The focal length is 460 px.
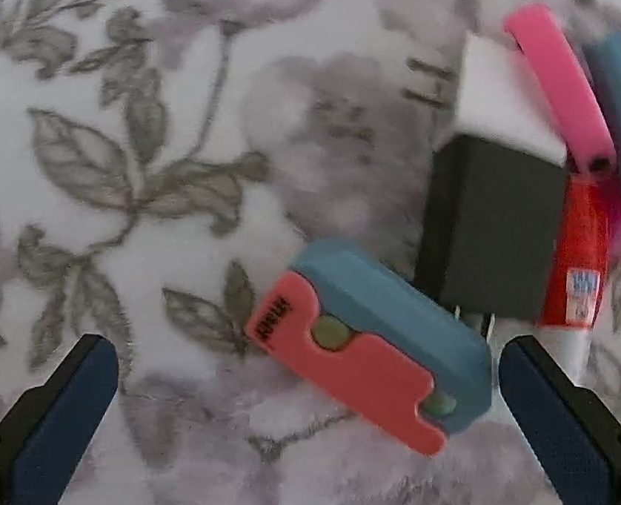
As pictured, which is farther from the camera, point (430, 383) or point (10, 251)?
point (10, 251)

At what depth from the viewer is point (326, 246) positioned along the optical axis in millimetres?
124

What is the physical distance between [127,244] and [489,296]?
0.116 metres

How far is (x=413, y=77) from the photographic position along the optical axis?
6.24 inches

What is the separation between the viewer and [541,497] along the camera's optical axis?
0.467 feet

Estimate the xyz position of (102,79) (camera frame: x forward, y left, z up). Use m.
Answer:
(0.150, 0.079, 0.064)

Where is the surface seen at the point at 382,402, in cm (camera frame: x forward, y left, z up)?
(12.4, -2.0, -4.3)

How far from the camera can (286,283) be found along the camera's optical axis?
0.391ft

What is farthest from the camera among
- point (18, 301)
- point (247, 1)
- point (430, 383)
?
point (247, 1)

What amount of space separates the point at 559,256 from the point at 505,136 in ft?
0.149

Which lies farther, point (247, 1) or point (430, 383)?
point (247, 1)

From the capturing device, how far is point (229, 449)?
5.43 inches

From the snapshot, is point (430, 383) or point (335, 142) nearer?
point (430, 383)

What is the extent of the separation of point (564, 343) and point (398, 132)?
0.309ft

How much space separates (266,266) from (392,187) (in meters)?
0.050

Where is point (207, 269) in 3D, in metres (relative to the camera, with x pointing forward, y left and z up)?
(0.145, 0.033, -0.006)

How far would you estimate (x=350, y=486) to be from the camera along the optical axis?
0.457 ft

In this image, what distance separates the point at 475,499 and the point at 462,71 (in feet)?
0.490

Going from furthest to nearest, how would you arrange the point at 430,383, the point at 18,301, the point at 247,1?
the point at 247,1
the point at 18,301
the point at 430,383

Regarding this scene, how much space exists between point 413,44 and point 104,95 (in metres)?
0.120

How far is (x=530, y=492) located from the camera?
14.2 cm

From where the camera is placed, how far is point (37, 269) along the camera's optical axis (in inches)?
5.51

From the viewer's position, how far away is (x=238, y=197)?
0.488 feet
